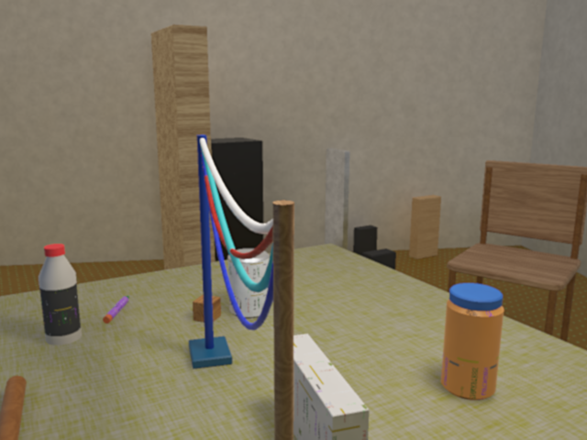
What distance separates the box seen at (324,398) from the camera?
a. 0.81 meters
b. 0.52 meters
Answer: b.
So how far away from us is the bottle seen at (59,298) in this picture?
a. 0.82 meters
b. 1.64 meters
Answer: a.
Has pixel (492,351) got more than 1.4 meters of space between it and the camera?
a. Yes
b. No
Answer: b.
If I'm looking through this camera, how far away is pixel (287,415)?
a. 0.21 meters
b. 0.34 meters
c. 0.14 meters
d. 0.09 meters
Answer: b.
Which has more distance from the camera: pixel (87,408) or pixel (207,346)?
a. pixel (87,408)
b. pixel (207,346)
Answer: b.
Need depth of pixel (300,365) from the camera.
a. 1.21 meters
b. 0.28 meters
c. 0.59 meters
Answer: c.
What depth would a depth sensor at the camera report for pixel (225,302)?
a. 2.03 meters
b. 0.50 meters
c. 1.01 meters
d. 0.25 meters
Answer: c.
